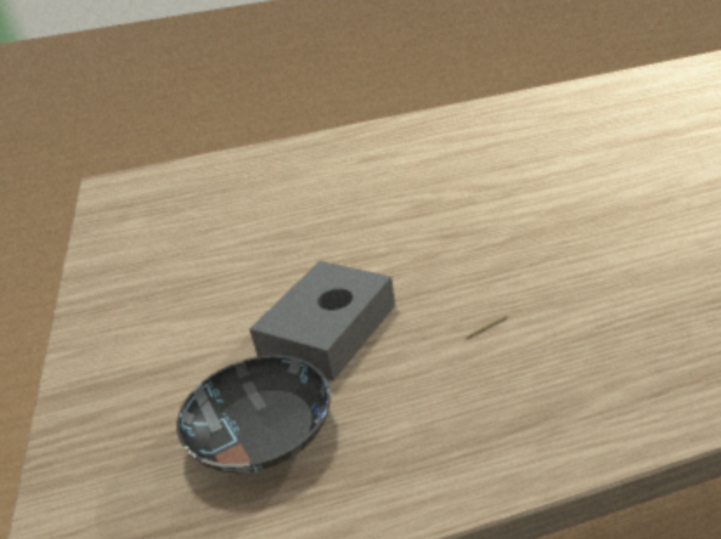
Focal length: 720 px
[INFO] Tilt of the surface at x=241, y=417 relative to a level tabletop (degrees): 0
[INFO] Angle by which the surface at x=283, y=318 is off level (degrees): 0
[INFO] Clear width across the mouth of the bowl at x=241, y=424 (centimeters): 9.7
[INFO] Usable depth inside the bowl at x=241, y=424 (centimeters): 2.0
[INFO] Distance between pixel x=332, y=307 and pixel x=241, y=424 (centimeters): 12.8
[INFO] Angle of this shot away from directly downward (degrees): 56
